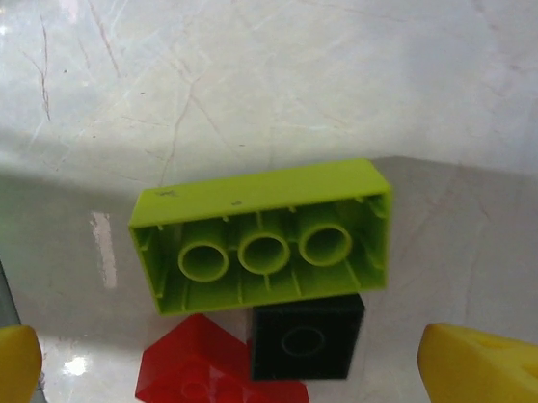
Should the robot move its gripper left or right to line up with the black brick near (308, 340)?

right

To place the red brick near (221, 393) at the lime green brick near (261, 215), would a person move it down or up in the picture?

up

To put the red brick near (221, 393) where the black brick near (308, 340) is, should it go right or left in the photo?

right

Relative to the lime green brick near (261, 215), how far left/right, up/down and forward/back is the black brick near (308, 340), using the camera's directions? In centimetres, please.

1.6 centimeters right, then 3.9 centimeters down, then 1.6 centimeters forward

